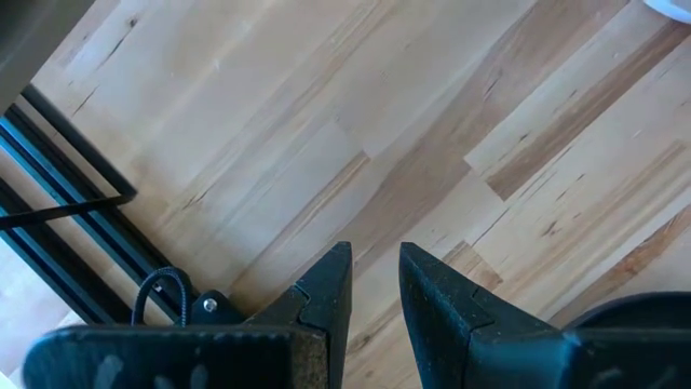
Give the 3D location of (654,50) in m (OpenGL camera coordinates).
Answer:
(0.210, 0.101, -0.236)

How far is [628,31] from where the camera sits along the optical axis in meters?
0.237

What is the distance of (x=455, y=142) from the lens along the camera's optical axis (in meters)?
0.252

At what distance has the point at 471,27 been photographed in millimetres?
245

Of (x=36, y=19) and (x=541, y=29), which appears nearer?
(x=36, y=19)

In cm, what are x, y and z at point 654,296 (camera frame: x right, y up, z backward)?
(20.4, -6.6, -23.0)

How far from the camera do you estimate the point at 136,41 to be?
0.869 feet

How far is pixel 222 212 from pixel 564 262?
258mm

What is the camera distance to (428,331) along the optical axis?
0.079 metres

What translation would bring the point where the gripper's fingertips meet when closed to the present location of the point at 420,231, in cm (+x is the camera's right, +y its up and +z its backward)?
(4.4, -0.6, -15.1)

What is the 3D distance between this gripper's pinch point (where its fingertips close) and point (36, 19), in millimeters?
145

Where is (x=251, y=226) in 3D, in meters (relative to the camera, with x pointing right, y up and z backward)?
(-0.075, -0.022, -0.270)

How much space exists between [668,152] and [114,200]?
15.89 inches

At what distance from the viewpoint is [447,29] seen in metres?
0.246

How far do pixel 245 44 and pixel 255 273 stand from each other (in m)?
0.174

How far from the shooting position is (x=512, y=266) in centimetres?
25.7

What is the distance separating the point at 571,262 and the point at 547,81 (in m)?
0.131

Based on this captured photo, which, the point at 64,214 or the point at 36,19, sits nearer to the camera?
the point at 36,19

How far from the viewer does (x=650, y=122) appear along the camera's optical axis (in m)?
0.241

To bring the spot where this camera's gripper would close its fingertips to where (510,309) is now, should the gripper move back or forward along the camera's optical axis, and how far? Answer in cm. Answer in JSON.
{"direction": "back", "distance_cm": 4.4}

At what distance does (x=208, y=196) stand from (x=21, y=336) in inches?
8.19

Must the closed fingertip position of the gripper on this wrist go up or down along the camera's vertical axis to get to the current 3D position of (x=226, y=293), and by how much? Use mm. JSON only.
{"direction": "down", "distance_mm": 57}

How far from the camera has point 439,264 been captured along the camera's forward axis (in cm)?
8.8

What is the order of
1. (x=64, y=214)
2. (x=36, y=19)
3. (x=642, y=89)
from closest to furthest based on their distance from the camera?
(x=36, y=19)
(x=64, y=214)
(x=642, y=89)

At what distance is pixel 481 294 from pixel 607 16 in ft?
0.873

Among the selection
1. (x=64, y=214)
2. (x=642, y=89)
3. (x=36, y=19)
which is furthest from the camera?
(x=642, y=89)

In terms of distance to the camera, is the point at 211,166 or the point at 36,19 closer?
the point at 36,19
